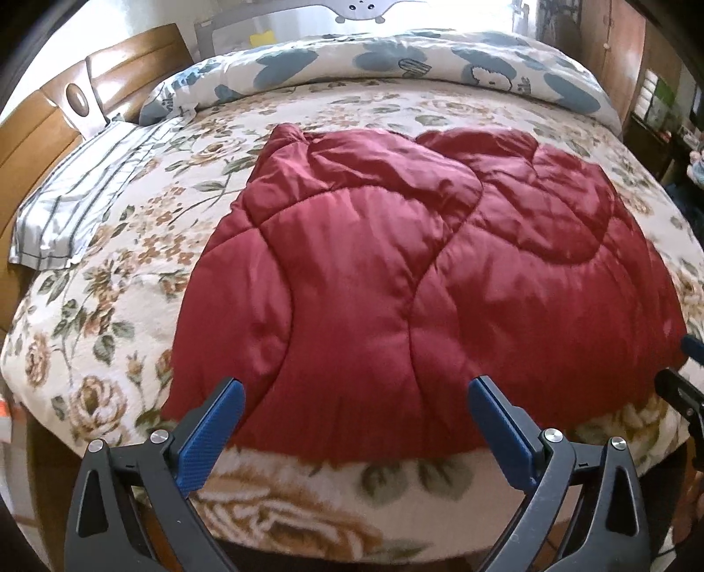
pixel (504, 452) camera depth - 7.4 centimetres
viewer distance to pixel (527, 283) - 14.9 centimetres
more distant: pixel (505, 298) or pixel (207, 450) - pixel (505, 298)
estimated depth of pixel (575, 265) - 15.2 centimetres
